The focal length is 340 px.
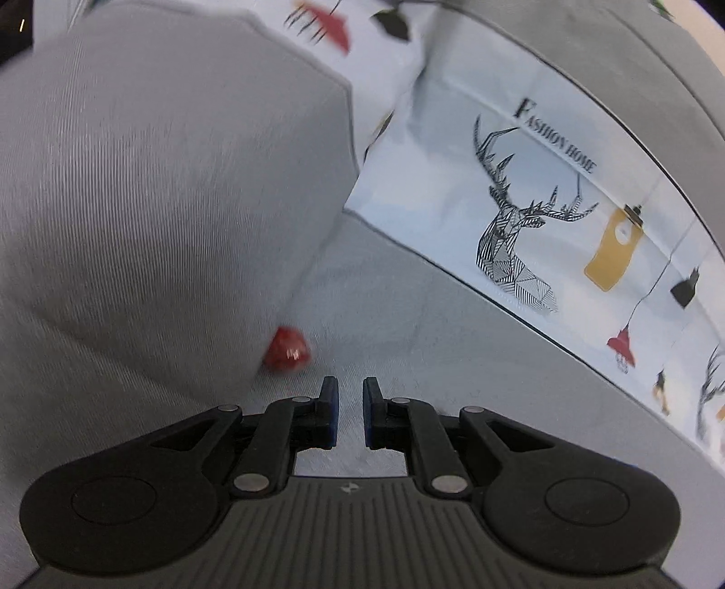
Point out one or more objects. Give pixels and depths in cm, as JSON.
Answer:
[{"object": "red date", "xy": [286, 349], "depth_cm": 21.6}, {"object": "grey pillow", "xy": [159, 205], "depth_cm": 11.1}]

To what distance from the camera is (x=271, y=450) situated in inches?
2.92

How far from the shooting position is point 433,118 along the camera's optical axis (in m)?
0.347

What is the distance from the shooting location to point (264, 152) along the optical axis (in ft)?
0.496

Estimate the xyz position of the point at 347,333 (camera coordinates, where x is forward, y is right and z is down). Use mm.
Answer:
(261, -4, 23)

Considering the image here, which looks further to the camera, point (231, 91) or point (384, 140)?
point (384, 140)

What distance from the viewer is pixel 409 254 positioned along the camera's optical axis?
325 mm

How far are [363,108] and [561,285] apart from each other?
1.072ft

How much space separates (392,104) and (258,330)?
230mm

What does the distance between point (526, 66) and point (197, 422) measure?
1.395ft

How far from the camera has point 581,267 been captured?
37.0 cm

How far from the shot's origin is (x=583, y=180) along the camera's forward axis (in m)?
0.331

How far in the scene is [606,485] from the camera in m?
0.048

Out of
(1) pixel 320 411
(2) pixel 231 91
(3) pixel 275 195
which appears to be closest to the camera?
(1) pixel 320 411

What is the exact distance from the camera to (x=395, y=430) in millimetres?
103

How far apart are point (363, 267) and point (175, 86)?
0.697 feet

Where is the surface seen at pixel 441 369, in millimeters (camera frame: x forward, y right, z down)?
(273, 74, 55)

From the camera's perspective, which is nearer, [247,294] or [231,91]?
[231,91]
